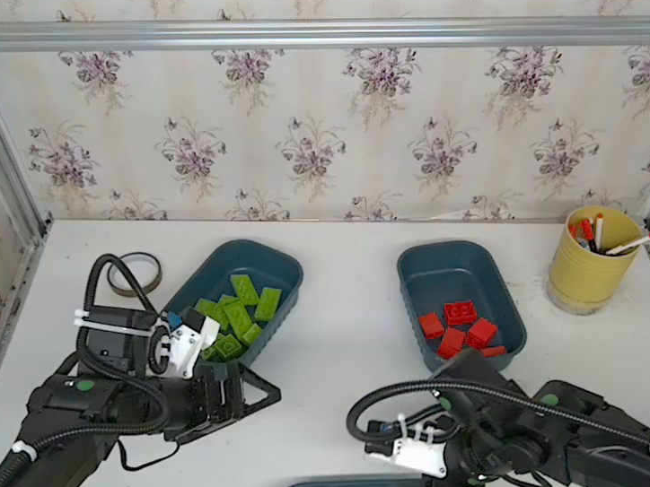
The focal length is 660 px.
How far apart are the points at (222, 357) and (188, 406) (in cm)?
30.9
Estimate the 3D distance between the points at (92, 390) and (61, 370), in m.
0.07
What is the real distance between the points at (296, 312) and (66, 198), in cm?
49.8
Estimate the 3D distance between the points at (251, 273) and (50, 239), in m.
0.39
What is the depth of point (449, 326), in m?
1.07
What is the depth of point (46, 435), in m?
0.54
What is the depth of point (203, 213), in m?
1.25
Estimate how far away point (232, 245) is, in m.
1.11
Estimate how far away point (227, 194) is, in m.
1.23
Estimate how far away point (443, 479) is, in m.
0.71
